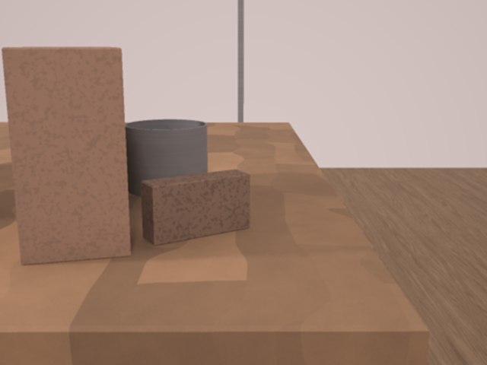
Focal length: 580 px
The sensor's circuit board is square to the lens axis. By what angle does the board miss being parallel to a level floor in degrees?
77
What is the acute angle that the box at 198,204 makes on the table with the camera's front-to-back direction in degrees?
58
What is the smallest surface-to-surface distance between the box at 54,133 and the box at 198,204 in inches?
0.4
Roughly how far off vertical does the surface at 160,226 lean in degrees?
0
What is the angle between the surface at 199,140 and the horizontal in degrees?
90
